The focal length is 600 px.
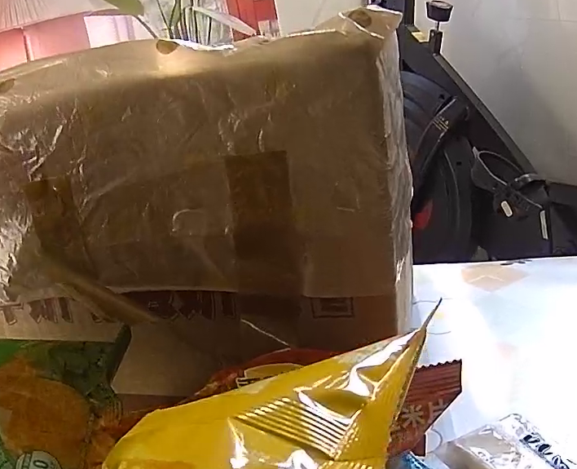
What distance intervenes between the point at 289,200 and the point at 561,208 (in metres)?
0.919

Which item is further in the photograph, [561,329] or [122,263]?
[561,329]

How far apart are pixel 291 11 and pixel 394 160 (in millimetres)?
1378

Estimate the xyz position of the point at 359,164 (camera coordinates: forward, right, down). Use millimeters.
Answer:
(262, 31, -31)

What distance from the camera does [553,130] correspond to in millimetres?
1307

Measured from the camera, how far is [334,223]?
10.74 inches

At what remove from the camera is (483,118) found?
113.6cm

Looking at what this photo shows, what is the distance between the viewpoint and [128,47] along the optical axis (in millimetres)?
257

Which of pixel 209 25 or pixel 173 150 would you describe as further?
pixel 209 25

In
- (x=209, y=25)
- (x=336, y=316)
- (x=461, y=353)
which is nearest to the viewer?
(x=336, y=316)

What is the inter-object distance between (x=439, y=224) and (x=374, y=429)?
1.237m

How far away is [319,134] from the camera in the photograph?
0.853 ft

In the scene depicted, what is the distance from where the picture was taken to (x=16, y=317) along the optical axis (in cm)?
32.8

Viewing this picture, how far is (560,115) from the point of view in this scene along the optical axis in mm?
1279

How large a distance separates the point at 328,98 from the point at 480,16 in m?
1.311

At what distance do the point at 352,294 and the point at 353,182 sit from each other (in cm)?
5.3

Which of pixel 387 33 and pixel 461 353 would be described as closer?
pixel 387 33

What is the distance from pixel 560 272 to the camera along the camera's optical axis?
0.498 m

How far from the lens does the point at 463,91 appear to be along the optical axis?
3.818ft

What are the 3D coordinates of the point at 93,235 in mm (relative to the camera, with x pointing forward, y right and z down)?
(298, -98, -1)

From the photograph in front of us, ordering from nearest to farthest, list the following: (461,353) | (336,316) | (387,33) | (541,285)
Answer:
(387,33) < (336,316) < (461,353) < (541,285)

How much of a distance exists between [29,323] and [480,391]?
0.901 ft

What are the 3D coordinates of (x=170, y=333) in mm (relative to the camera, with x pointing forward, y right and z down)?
(305, -60, 50)
